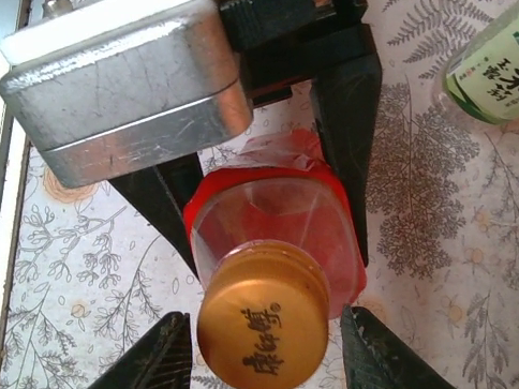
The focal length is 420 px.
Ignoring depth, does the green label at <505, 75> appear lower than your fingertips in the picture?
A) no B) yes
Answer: A
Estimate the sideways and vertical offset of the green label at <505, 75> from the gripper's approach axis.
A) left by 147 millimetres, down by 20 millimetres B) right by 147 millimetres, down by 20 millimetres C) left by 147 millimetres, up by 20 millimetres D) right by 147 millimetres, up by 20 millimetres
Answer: D
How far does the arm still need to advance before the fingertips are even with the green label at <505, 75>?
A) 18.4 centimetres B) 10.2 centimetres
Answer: A
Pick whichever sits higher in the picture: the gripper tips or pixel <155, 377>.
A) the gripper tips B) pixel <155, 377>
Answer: A
